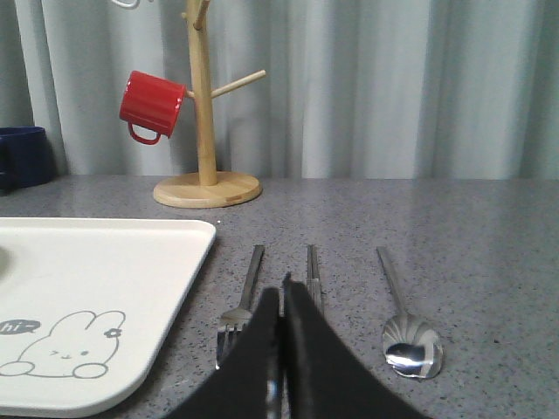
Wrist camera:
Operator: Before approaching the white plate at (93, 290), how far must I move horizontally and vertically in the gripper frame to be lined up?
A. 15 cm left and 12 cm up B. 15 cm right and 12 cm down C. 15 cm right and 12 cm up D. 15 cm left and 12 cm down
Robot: D.
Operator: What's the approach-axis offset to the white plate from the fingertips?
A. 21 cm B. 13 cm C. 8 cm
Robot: A.
